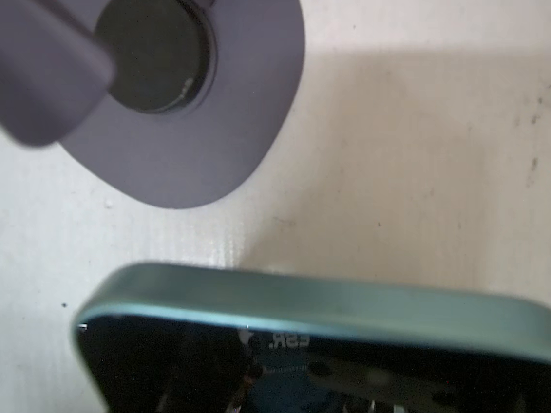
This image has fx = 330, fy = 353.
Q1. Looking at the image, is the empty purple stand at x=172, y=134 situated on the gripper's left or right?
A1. Left

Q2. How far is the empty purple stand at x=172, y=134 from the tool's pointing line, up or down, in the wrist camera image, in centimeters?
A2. Up 5 cm

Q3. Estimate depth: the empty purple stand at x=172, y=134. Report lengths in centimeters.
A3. 10 cm

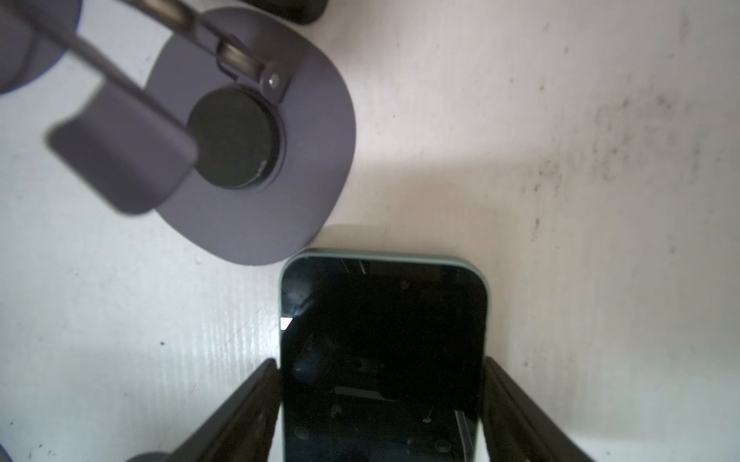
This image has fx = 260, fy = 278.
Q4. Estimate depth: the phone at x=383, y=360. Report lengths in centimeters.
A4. 9 cm

